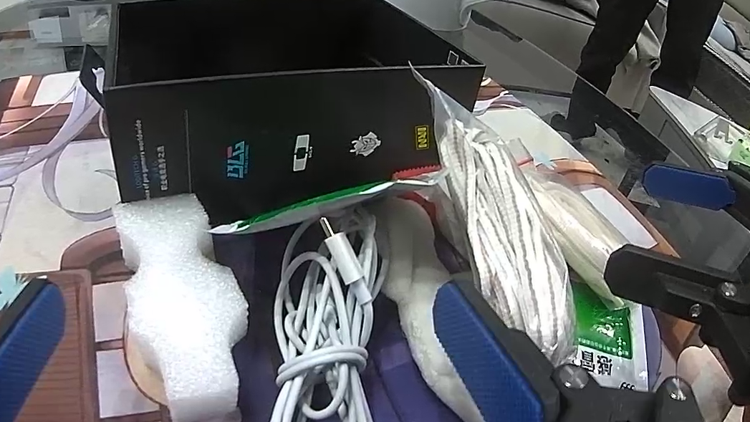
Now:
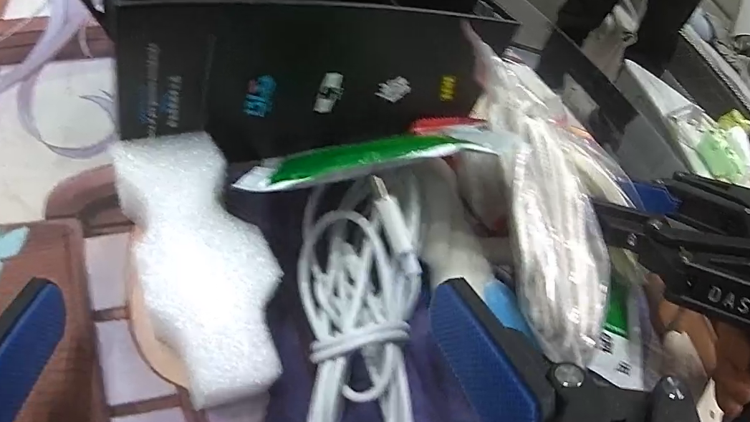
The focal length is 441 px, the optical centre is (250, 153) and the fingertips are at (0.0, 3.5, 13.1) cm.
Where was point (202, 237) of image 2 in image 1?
[180, 277]
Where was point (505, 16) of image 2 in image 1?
[471, 61]
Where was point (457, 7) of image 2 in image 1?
[428, 60]
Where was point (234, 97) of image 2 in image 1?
[216, 162]
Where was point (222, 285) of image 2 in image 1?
[194, 315]
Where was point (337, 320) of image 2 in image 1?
[301, 347]
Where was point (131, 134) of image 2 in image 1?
[130, 197]
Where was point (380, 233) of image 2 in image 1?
[334, 268]
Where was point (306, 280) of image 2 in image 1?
[279, 315]
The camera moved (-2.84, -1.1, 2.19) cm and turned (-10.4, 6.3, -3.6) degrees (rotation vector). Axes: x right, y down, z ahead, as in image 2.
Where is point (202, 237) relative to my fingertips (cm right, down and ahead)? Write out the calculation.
In image 1: (180, 277)
Lens distortion: small
Without the rotation = (180, 277) rotated by (10.4, -6.3, 3.6) degrees = (127, 190)
Shift in x = 127 - 202 = -75 px
Pixels from centre = 127 - 250 = -123 px
Depth = (focal length * move right - pixels from centre * move ahead) / shift = (441 * (-2.84) - (-123) * 2.19) / (-75) = (-1252.44 - (-269.37)) / (-75) = -983.07 / (-75) = 13.1 cm
Right of the camera = (x - centre x) * depth / focal length = (202 - 250) * 13.1 / 441 = -1.4 cm
Down from the camera = (y - centre y) * depth / focal length = (237 - 153) * 13.1 / 441 = 2.5 cm
From the fingertips = (right, down, depth) - fingertips = (-1.4, 2.5, 13.1) - (0.0, 3.5, 13.1) = (-1.4, -1.0, 0.0) cm
Between the fingers? yes
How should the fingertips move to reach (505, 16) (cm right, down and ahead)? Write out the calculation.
In image 1: (471, 61)
Lens distortion: too large to triangulate
Depth by eye: about 17.7 cm
Right of the camera: about 12.1 cm
Down from the camera: about -6.6 cm
From the fingertips = (right, down, depth) - fingertips = (12.1, -6.6, 17.7) - (0.0, 3.5, 13.1) = (12.1, -10.1, 4.6) cm
Between the fingers? no
